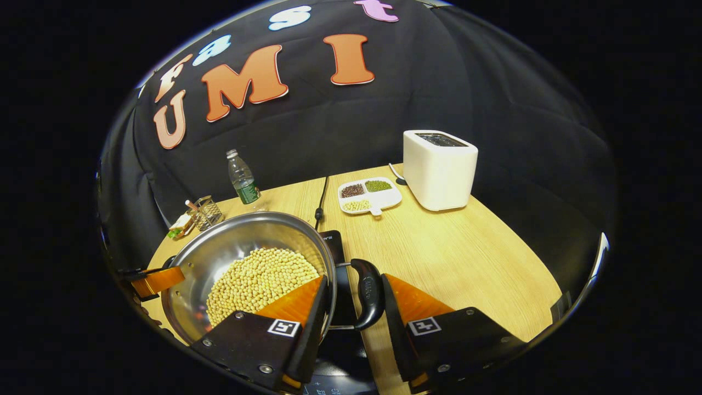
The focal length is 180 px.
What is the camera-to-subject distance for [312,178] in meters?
0.716

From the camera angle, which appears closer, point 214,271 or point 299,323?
point 299,323

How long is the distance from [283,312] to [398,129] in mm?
739

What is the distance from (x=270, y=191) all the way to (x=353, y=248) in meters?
0.468

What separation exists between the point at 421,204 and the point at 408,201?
0.163 ft

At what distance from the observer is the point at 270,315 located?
0.075 m

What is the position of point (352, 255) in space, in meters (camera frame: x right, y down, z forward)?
(0.002, 0.113, 0.313)

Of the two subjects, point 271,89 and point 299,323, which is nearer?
point 299,323

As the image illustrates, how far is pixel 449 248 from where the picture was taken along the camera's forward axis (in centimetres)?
27.4

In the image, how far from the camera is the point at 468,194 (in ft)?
1.076

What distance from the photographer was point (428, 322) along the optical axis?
61 mm

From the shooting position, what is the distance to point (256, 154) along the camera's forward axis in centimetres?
60.4

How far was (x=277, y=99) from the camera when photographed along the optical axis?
49.7 cm

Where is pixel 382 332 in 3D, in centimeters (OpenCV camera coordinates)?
(4.0, 18.9, 16.2)

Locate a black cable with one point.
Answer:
(320,210)

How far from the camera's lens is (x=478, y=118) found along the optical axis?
1.796 ft

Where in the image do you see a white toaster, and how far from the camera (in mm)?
(439, 169), 297 mm

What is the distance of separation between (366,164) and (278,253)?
582mm

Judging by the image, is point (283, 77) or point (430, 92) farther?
point (430, 92)
